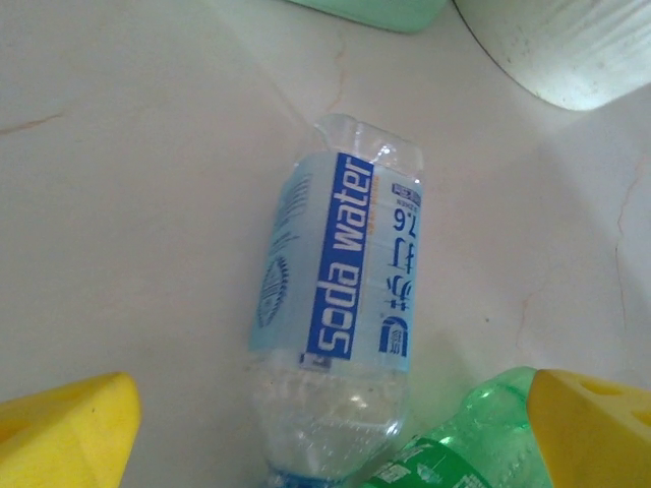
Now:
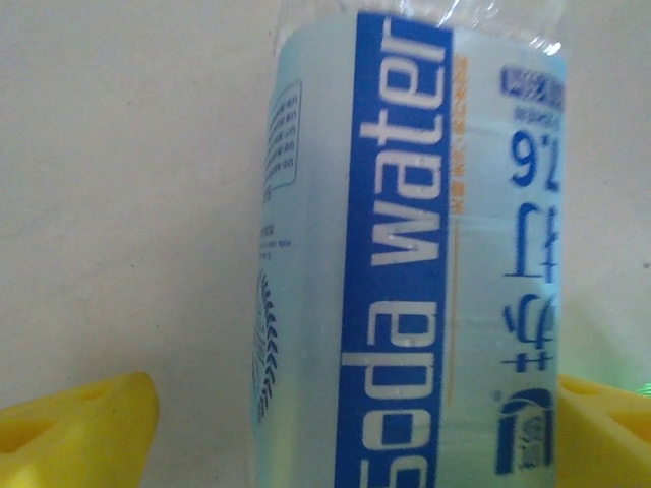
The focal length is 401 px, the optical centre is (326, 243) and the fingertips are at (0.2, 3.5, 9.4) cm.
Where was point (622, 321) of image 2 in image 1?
[469, 353]
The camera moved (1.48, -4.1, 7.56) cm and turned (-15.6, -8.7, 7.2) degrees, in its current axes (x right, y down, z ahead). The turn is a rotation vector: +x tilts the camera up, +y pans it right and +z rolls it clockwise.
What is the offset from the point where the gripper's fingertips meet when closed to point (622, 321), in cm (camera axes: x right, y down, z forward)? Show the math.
Match in image 1: (469, 353)
Lens distortion: small
Without the rotation = (469, 353) rotated by (15.6, 8.7, -7.2) degrees = (543, 222)
Parallax in y = 222 - 321 = -99 px
Pixels from centre = 222 - 243 = -21 px
Depth = (focal length * move down - pixels from centre * move ahead) / parallax = (401 * (-4.1) - (-21) * 7.56) / (-99) = (-1644.1 - (-158.76)) / (-99) = -1485.34 / (-99) = 15.0 cm
Right of the camera = (x - centre x) * depth / focal length = (622 - 326) * 15.0 / 401 = 11.1 cm
Down from the camera = (y - centre y) * depth / focal length = (321 - 243) * 15.0 / 401 = 2.9 cm
Offset = (right, down, depth) - fingertips = (11.1, 2.9, 15.0) - (0.2, 3.5, 9.4) = (10.9, -0.6, 5.6) cm
Between the fingers? no
